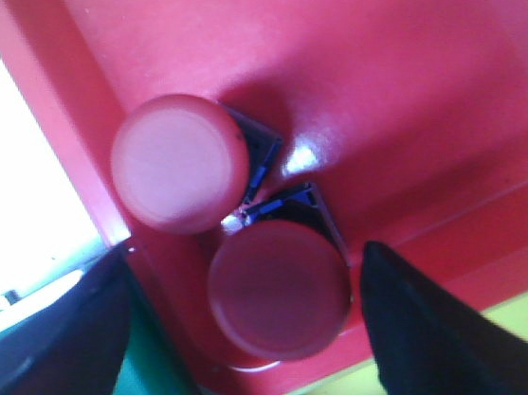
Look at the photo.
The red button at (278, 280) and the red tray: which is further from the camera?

the red tray

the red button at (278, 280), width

37 millimeters

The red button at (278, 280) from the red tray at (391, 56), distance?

106 millimeters

